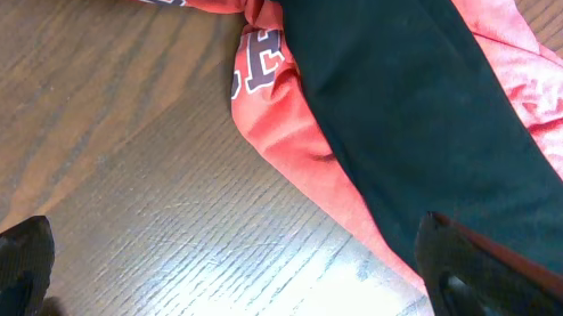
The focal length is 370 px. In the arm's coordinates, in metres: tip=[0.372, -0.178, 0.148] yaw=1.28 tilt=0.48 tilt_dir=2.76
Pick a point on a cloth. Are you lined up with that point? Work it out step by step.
Cloth: at (549, 92)
Going straight down, the gripper lands at: (222, 172)
Gap right in the picture ≈ 0.222 m
Gap up in the picture ≈ 0.056 m
Picture right, in the arm's axes = (cos(yaw), sin(yaw)) = (cos(1.28), sin(1.28)) = (0.287, 0.958)
Picture up, in the arm's axes = (-sin(yaw), cos(yaw)) = (-0.958, 0.287)
Move = gap right × picture right + gap up × picture up = 0.222 × (0.287, 0.958) + 0.056 × (-0.958, 0.287) = (0.010, 0.229) m
Goal = tip + move = (0.372, -0.178) + (0.010, 0.229) = (0.382, 0.051) m
Length of the move = √(0.010² + 0.229²) = 0.229 m
Lined up (within 0.02 m)? 0.229 ≥ 0.02, so no
